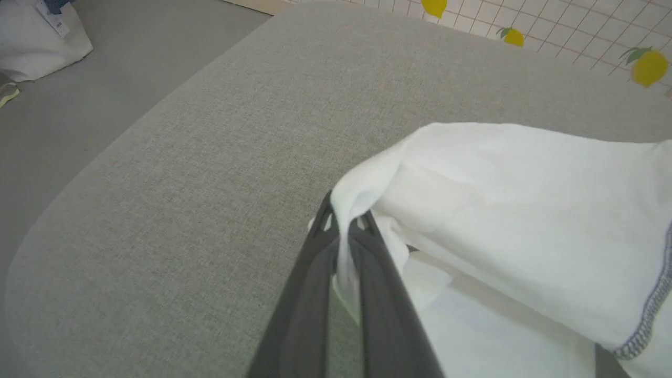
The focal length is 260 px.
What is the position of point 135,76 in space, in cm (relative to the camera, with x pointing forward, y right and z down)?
(84.2, -66.9, -34.9)

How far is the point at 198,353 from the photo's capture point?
0.150m

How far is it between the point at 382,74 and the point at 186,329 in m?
0.278

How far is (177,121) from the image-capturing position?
247mm

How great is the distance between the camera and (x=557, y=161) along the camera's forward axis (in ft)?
0.604

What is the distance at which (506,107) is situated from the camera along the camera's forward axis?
0.246 metres

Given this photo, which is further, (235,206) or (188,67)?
(188,67)

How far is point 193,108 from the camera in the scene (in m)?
0.254

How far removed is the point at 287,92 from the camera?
0.852ft

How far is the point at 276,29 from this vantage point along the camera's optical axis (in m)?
0.336

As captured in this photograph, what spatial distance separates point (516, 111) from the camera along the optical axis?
24.3cm

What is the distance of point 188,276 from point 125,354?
0.179ft

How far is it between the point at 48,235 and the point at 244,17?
3.611ft

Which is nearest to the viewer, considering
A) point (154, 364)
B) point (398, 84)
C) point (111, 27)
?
point (154, 364)

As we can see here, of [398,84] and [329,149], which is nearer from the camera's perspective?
[329,149]

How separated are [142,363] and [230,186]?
124mm

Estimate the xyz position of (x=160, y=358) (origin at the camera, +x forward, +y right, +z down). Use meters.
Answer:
(0.148, -0.104, 0.107)
